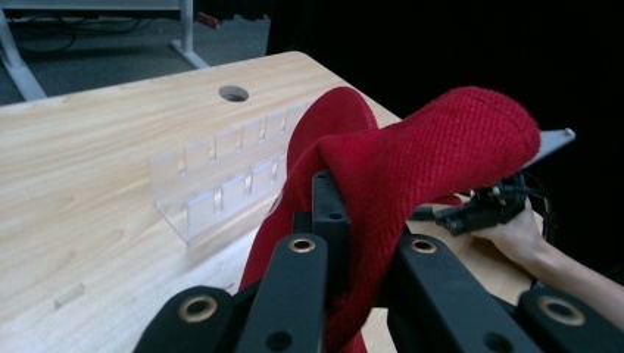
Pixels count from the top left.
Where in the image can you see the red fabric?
column 412, row 169
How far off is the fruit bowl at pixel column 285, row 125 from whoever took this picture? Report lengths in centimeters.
Fruit bowl not found
